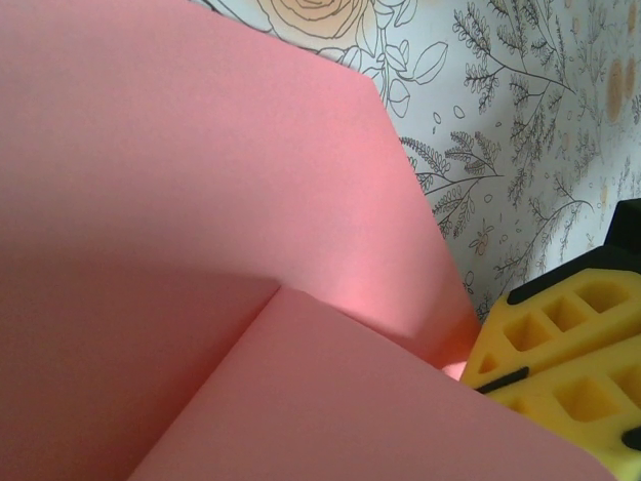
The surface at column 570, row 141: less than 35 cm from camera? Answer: yep
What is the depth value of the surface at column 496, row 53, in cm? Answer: Around 14.0 cm.
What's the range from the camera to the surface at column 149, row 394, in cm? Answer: That's 6.6 cm.
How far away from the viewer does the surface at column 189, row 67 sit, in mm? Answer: 65 mm, roughly.
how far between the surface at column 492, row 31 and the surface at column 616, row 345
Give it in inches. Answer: Estimated: 4.2 in.
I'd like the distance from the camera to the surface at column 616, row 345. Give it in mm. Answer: The camera is 98 mm from the surface at column 616, row 345.
